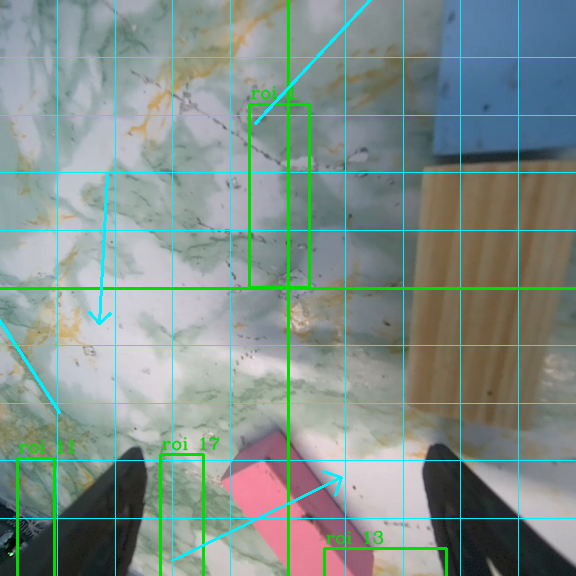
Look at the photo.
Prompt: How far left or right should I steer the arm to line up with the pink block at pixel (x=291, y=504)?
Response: right 0.5 centimeters

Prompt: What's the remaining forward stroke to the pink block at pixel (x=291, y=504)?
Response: 0.8 centimeters

